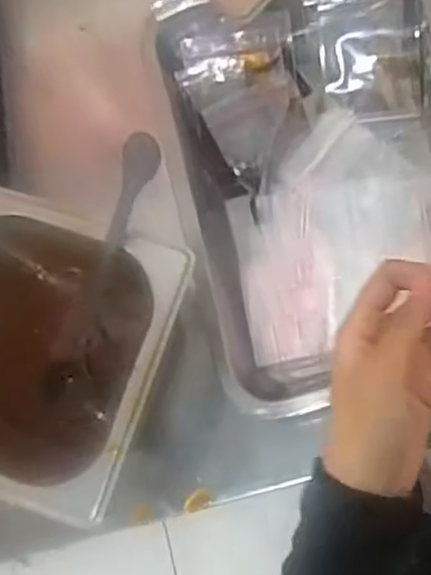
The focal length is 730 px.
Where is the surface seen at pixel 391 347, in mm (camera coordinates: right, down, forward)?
(80, 28, 319)

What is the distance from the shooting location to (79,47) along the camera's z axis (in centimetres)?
62.2

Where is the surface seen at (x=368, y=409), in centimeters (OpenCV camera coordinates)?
(6.7, 5.4, 31.0)

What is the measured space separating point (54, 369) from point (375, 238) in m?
0.250

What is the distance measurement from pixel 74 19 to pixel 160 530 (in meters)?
0.969

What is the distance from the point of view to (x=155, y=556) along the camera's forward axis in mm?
1324

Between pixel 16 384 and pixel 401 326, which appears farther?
pixel 16 384

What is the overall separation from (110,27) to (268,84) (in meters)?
0.155

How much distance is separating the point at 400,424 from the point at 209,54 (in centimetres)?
33.7

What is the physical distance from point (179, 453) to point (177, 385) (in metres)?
0.051

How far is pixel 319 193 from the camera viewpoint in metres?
0.525

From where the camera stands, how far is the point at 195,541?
1321 mm

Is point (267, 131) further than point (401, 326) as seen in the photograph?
Yes

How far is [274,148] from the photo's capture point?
1.762 ft

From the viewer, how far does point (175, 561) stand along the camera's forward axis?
131.7 cm

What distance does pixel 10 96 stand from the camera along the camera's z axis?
0.617 metres

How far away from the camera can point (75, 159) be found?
60.5 cm

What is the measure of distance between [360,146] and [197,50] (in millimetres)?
136

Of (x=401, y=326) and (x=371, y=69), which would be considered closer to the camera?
(x=401, y=326)

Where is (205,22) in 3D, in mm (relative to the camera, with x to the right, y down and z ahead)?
(-4, -188, 547)

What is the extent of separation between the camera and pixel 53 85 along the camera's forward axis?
2.022ft
